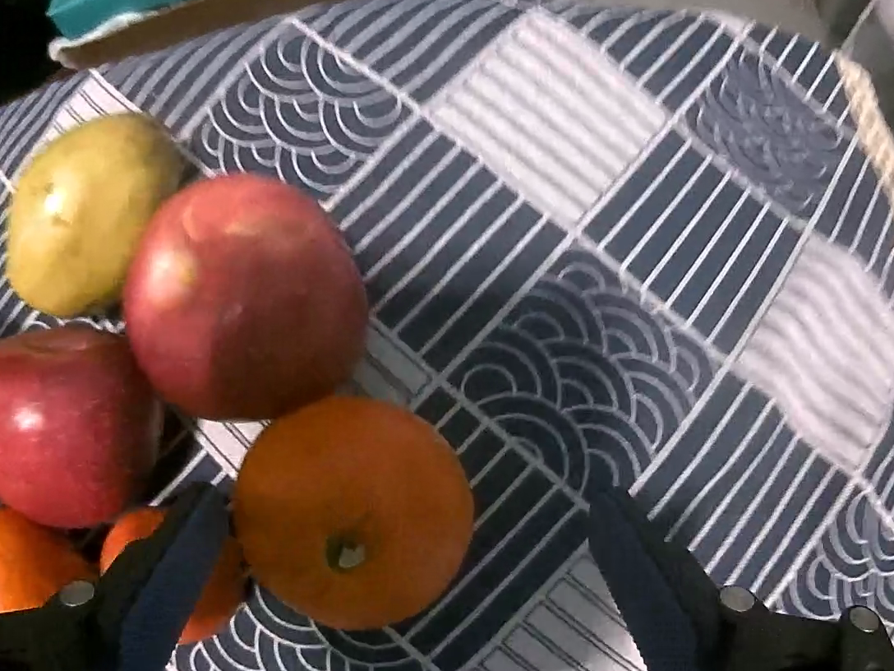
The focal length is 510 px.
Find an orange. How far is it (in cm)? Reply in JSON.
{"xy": [352, 513], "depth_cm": 10.7}
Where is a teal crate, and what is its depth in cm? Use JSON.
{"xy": [82, 8], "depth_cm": 26.4}
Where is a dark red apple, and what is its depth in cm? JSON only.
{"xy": [246, 302], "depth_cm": 11.3}
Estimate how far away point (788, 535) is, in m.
0.133
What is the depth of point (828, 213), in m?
0.150
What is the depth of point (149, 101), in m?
0.180
